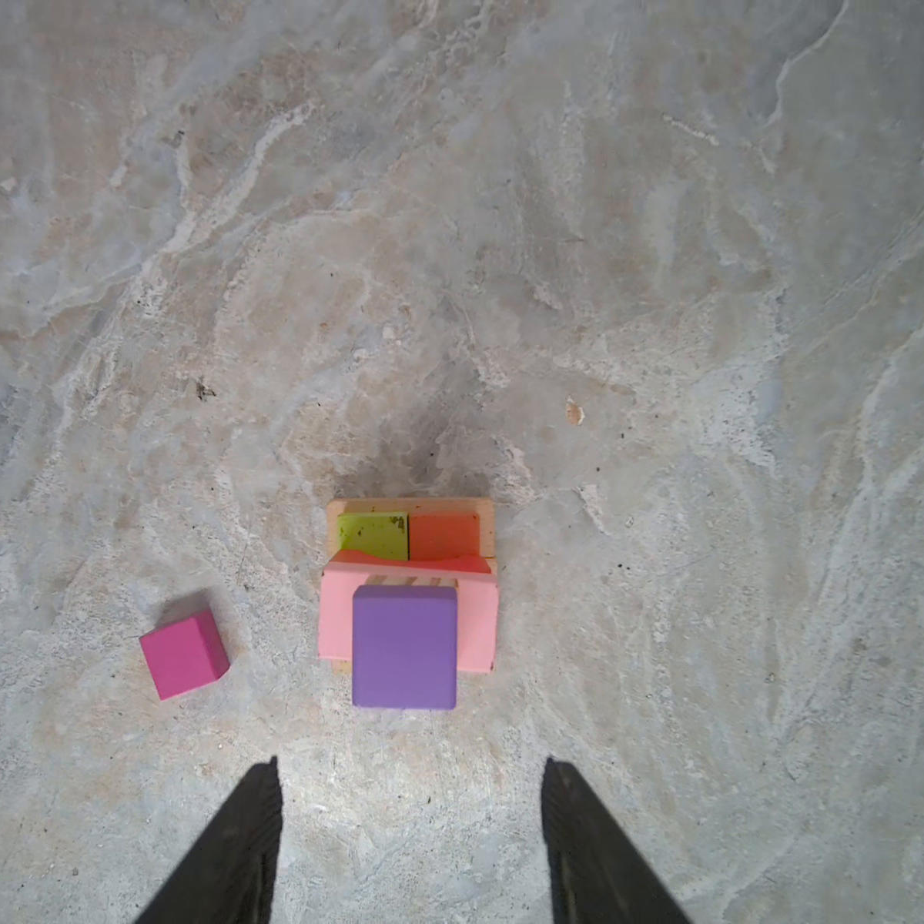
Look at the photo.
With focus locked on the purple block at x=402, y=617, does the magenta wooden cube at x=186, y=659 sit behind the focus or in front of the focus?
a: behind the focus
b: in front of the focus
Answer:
a
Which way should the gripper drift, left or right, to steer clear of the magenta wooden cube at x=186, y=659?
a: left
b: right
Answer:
b
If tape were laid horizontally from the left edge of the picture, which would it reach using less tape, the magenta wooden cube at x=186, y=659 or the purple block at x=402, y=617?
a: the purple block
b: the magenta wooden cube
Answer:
b
